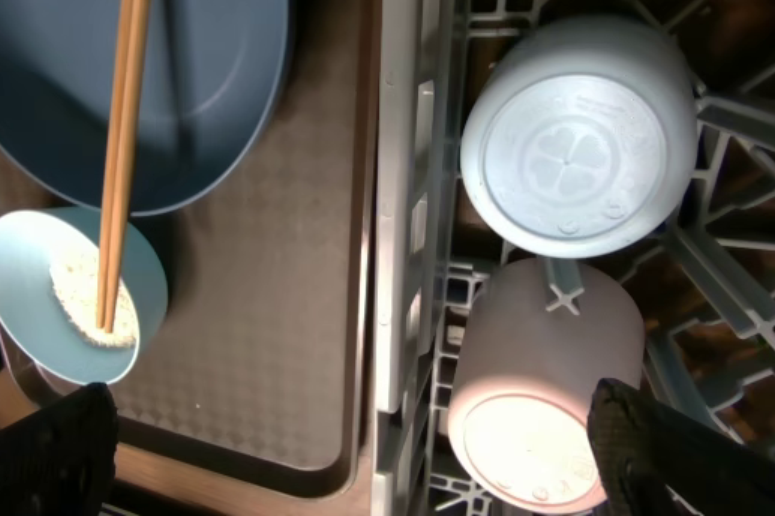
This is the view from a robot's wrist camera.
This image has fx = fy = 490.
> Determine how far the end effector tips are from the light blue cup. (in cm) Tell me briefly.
The light blue cup is located 28.6 cm from the end effector's fingertips.
